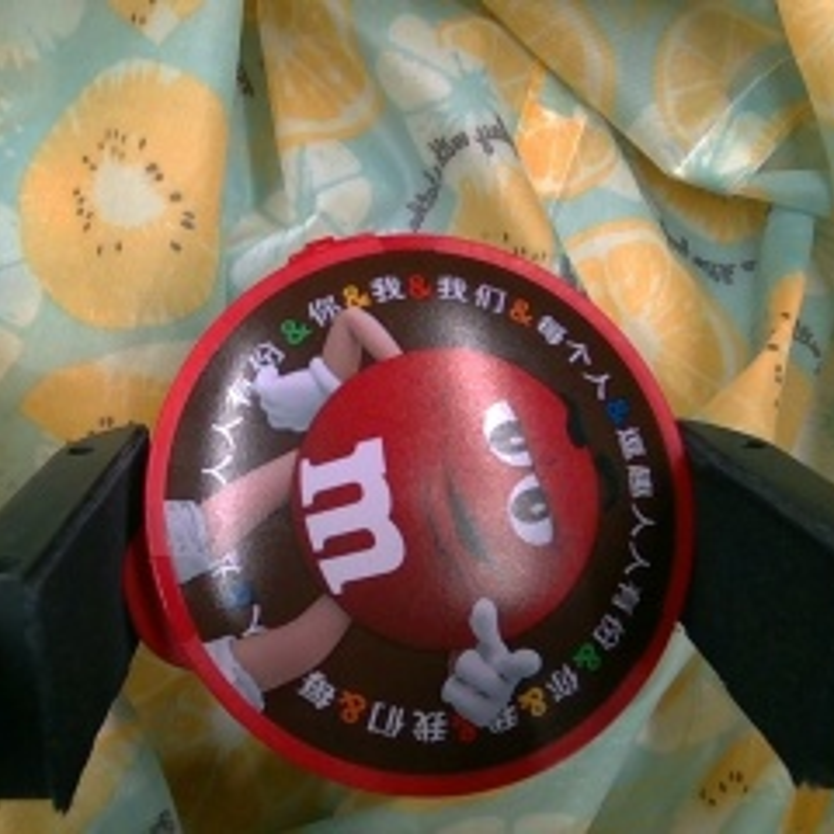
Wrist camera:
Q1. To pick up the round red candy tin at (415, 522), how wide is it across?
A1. 6.2 cm

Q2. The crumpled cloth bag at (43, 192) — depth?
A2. 14.0 cm

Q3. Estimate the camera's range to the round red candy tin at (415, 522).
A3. 8.4 cm

